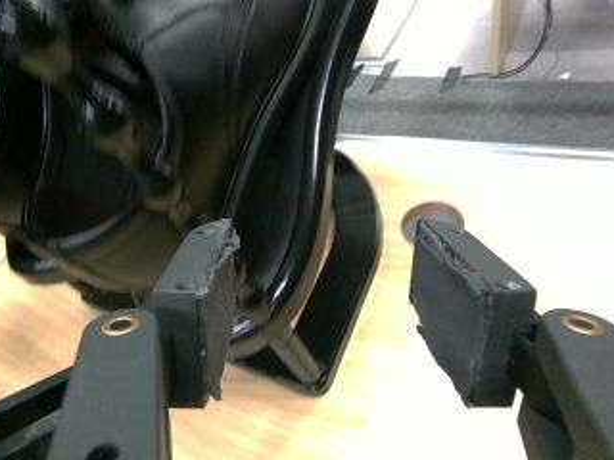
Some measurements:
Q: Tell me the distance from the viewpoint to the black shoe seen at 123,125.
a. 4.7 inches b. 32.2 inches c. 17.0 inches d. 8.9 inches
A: a. 4.7 inches
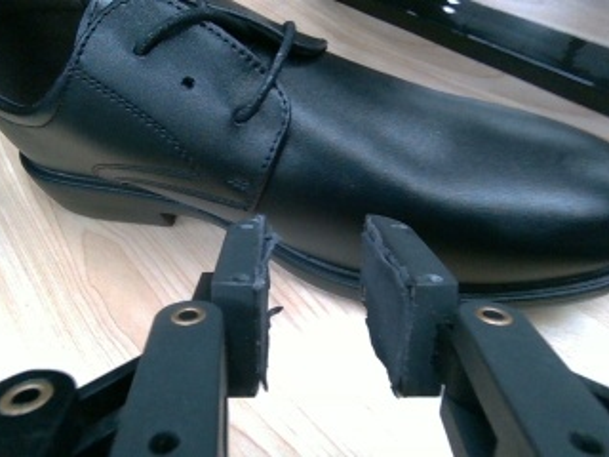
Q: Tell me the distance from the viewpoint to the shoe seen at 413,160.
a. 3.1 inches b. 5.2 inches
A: b. 5.2 inches
